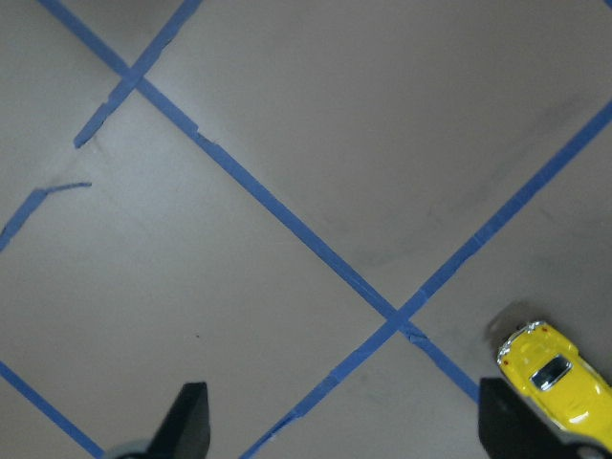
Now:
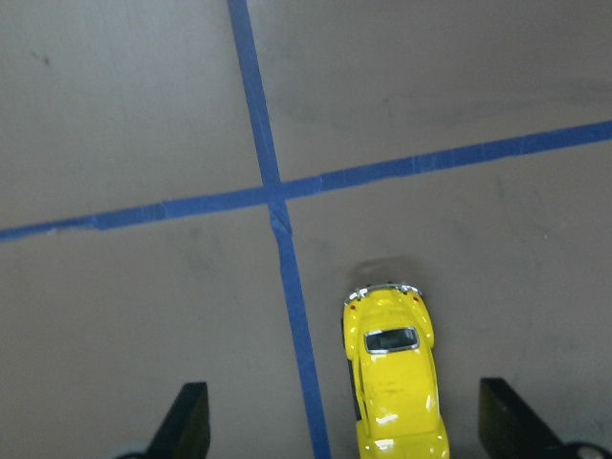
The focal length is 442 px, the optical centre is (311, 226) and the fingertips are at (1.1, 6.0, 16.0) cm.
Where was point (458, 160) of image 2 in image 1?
[505, 217]
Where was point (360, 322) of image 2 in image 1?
[519, 371]
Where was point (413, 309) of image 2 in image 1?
[547, 338]
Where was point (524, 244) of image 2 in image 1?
[592, 239]
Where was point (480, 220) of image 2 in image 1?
[549, 244]
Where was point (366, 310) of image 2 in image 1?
[517, 360]
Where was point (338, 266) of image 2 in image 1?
[473, 337]
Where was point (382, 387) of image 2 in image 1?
[567, 408]
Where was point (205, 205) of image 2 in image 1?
[358, 357]
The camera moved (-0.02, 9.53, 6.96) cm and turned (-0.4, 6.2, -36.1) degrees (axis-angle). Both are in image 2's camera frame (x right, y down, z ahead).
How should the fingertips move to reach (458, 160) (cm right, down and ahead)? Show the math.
Same point in image 1: (505, 217)
Lens distortion: small
Corrected for the turn = (505, 217) rotated by (0.4, -6.2, 36.1) degrees = (424, 312)
Shift in y = 312 - 160 = 152 px
Pixels from centre = 312 - 226 = 86 px
Depth = (focal length × move down - pixels from centre × move ahead) / shift = (442 × 9.53 - 86 × 6.96) / 152 = (4212.26 - 598.56) / 152 = 3613.7 / 152 = 23.8 cm
Right of the camera = (x - centre x) × depth / focal length = (458 - 311) × 23.8 / 442 = 7.9 cm
Down from the camera = (y - centre y) × depth / focal length = (160 - 226) × 23.8 / 442 = -3.6 cm
From the fingertips = (right, down, depth) - fingertips = (7.9, -3.6, 23.8) - (1.1, 6.0, 16.0) = (6.8, -9.6, 7.8) cm
Is that point where the fingertips would close? no
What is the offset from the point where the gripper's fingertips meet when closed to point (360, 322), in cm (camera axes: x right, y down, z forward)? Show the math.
Same point in image 1: (519, 371)
Lens distortion: small
Corrected for the turn = (519, 371) rotated by (0.4, -6.2, 36.1) degrees = (348, 441)
Shift in y = 441 - 322 = 119 px
Pixels from centre = 441 - 226 = 215 px
Depth = (focal length × move down - pixels from centre × move ahead) / shift = (442 × 9.53 - 215 × 6.96) / 119 = (4212.26 - 1496.4) / 119 = 2715.86 / 119 = 22.8 cm
Right of the camera = (x - centre x) × depth / focal length = (360 - 311) × 22.8 / 442 = 2.5 cm
Down from the camera = (y - centre y) × depth / focal length = (322 - 226) × 22.8 / 442 = 5.0 cm
From the fingertips = (right, down, depth) - fingertips = (2.5, 5.0, 22.8) - (1.1, 6.0, 16.0) = (1.4, -1.0, 6.8) cm
Is that point where the fingertips would close? no
